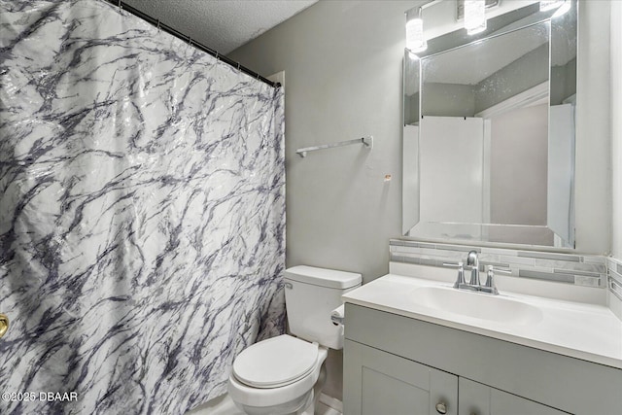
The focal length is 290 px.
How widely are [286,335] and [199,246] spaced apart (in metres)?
0.71

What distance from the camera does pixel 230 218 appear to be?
1738 millimetres

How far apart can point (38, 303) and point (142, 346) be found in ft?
1.48

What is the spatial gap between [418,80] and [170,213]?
1.41 metres

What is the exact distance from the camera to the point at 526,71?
4.02 feet

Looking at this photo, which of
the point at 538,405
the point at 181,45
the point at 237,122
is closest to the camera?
the point at 538,405

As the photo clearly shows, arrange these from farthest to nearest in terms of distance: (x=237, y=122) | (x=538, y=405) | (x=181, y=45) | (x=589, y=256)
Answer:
(x=237, y=122)
(x=181, y=45)
(x=589, y=256)
(x=538, y=405)

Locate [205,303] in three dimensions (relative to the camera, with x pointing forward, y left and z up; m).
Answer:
(1.60, 0.58, -0.53)

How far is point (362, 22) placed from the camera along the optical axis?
167 centimetres

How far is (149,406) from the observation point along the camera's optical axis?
1361mm

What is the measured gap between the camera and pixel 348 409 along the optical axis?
1.18m

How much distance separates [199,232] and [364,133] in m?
1.07

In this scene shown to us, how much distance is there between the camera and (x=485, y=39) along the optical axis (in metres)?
1.32

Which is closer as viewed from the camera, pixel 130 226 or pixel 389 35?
pixel 130 226

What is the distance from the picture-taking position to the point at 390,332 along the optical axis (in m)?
1.06

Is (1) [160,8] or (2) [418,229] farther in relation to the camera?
(1) [160,8]

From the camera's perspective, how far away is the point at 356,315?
1152 millimetres

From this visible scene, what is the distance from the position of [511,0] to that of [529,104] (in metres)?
0.46

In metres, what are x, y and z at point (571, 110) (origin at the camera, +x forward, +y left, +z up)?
(1.12, -1.00, 0.37)

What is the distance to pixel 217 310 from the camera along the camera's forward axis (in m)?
1.66

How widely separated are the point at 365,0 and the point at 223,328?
2030 millimetres

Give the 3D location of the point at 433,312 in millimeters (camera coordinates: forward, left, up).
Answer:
(996, -418, -356)
